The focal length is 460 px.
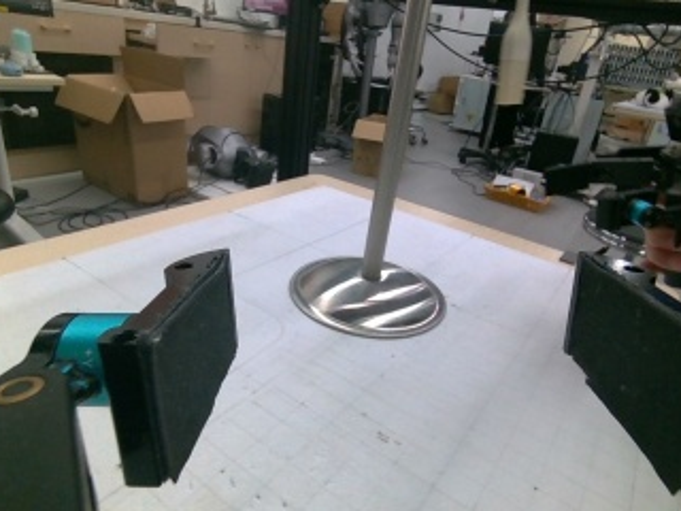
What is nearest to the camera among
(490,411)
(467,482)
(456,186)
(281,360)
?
(467,482)

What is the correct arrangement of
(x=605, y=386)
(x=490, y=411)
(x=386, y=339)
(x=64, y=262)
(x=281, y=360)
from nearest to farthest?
(x=605, y=386)
(x=490, y=411)
(x=281, y=360)
(x=386, y=339)
(x=64, y=262)

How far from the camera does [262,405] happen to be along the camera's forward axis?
296 millimetres

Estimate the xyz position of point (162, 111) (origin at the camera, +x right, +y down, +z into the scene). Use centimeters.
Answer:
(-79.3, -64.2, 208.3)

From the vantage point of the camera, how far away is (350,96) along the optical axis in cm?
379.0

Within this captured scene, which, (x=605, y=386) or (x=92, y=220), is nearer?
(x=605, y=386)

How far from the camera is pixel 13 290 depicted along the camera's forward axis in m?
0.381

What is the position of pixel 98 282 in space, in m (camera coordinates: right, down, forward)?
(-0.209, 0.023, 0.405)

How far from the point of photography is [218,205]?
1.987 ft

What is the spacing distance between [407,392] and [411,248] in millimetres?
254

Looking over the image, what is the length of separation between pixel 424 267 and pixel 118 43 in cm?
268.2

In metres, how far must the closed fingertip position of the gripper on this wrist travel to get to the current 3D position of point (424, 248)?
0.450

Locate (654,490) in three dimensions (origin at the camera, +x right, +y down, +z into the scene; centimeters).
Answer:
(18.7, 14.0, 26.6)

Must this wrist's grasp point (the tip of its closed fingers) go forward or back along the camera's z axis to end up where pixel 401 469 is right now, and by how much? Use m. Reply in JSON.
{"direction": "forward", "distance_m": 0.150}

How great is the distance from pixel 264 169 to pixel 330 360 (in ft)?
7.625

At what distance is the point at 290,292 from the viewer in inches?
16.66

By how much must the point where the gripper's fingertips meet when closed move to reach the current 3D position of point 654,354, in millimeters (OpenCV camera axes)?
(38, 9, -40)

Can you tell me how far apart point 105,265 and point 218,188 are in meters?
2.128

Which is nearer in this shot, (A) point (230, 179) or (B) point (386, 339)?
(B) point (386, 339)

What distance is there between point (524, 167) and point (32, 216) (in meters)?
3.076

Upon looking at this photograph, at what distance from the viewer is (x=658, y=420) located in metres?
0.071

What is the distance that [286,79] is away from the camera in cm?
147.4

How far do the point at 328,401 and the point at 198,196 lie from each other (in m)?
2.219

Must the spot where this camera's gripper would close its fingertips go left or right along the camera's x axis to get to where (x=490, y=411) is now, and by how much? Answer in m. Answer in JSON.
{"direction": "right", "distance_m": 0.089}

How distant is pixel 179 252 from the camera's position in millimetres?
470

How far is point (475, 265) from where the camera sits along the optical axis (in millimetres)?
529

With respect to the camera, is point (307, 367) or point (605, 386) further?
point (307, 367)
